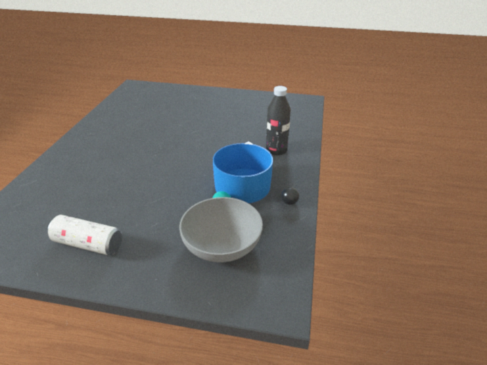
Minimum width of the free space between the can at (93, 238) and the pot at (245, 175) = 23 centimetres
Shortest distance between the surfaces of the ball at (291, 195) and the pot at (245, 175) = 4 centimetres
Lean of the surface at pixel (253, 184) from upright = 1 degree
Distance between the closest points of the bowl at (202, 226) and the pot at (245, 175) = 5 centimetres
